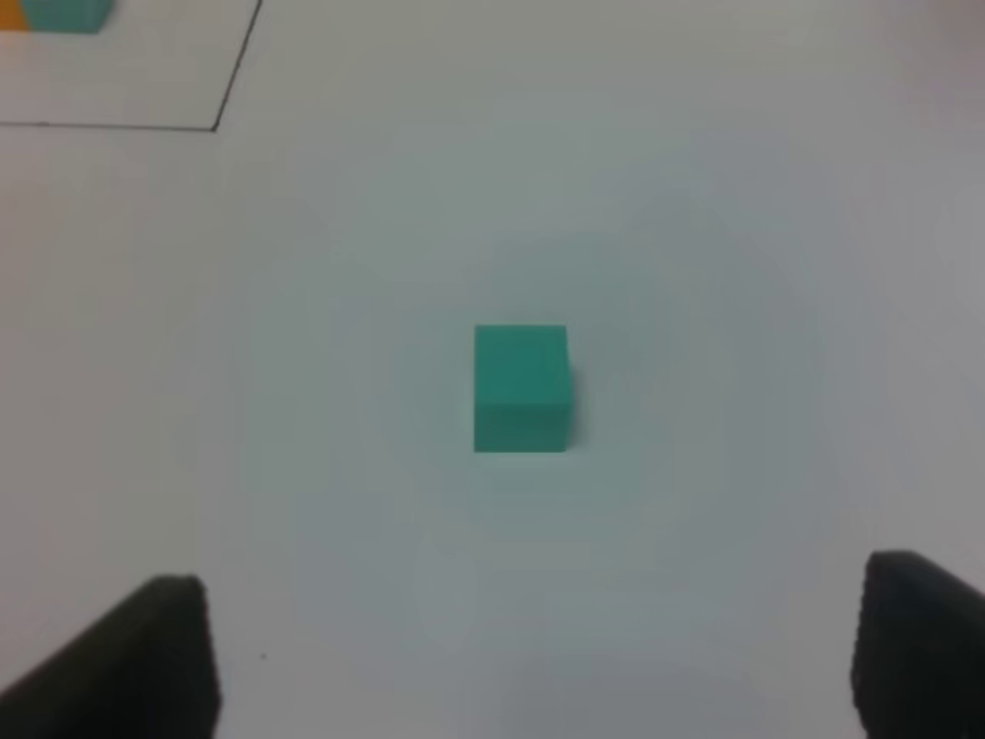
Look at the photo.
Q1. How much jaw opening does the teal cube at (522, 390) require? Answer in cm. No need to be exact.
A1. Best guess: 4cm.

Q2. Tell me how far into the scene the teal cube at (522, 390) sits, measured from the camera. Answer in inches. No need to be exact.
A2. Somewhere near 15in.

